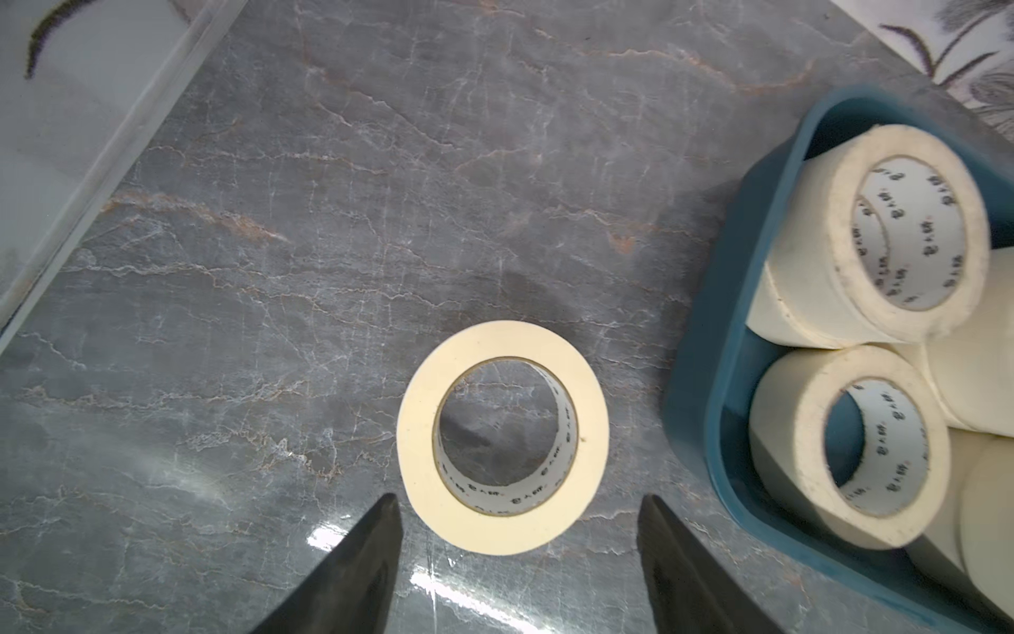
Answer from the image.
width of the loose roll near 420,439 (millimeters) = 115
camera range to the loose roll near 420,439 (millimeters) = 183
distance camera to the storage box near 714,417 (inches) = 6.8
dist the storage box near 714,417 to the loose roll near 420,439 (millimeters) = 148
